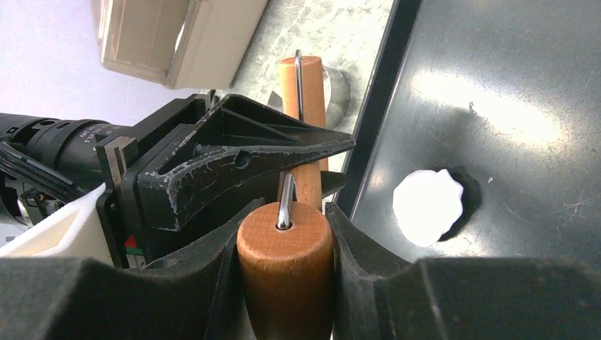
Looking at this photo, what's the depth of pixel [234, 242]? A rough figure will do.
9cm
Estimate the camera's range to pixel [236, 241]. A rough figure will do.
9cm
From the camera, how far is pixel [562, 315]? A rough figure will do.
3cm
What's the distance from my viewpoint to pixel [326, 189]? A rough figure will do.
19cm
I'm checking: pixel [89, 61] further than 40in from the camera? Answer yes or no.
no
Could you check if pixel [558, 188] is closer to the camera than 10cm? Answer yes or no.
no
